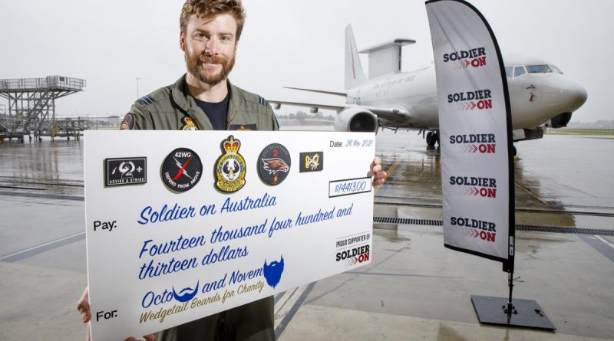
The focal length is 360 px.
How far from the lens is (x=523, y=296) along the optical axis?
3.28 metres

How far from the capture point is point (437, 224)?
18.3 feet

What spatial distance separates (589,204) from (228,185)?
806cm

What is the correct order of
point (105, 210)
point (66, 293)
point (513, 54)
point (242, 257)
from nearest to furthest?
1. point (105, 210)
2. point (242, 257)
3. point (66, 293)
4. point (513, 54)

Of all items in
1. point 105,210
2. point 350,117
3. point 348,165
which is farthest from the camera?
point 350,117

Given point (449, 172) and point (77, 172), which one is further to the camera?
point (77, 172)

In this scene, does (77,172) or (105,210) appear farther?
(77,172)

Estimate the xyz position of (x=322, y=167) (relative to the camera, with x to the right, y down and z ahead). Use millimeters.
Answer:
(82, -16, 1883)

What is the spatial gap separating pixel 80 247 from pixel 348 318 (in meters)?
3.50

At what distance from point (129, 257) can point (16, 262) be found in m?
3.64

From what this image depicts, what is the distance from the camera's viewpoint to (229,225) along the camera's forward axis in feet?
5.26

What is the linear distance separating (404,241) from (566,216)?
133 inches

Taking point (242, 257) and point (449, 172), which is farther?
point (449, 172)

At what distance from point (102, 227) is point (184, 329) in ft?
2.40

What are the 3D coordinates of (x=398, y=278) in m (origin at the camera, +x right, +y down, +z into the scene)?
(0.91, 1.08, 3.58)

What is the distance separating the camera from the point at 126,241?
135cm

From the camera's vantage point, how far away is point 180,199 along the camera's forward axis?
57.4 inches

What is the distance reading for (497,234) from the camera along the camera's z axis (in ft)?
10.6

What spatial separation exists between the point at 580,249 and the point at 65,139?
38768 mm

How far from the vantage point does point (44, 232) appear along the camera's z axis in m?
4.98

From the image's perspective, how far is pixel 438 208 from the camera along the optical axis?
21.7ft

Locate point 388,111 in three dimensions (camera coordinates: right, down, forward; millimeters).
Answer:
(3381, -2445, 14875)

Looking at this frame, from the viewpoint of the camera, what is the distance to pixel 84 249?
440cm
